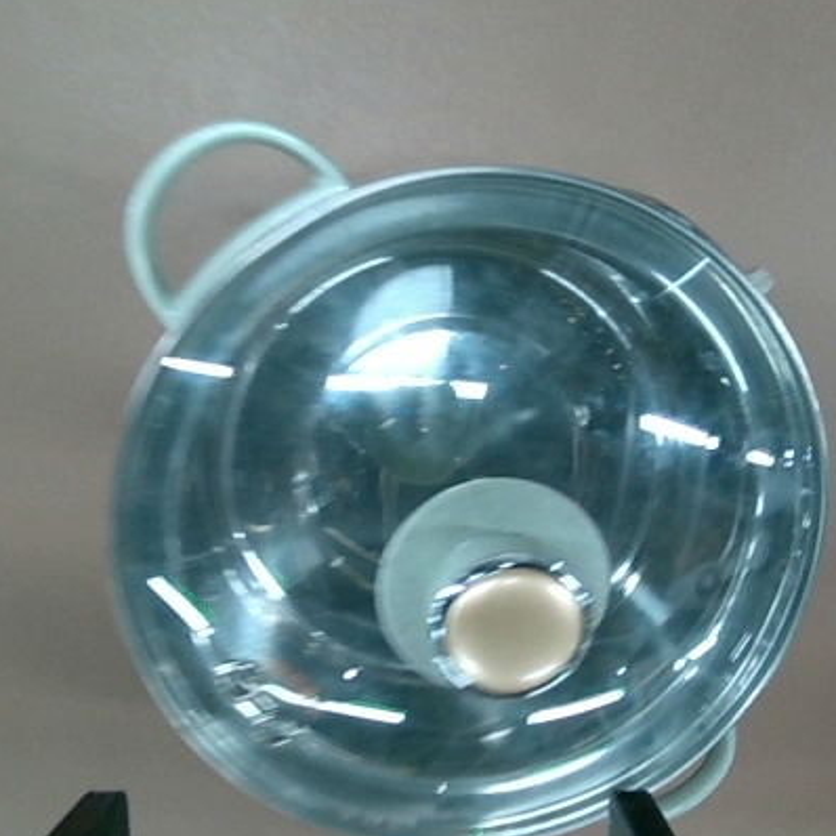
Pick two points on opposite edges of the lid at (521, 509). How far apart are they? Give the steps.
Actual size ≈ 24.3 cm
Edge pixels: (116, 509), (822, 509)
Size in the image = 822 − 116 = 706 px
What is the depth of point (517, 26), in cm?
34.8
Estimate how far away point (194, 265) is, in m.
0.36
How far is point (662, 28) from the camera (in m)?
0.35
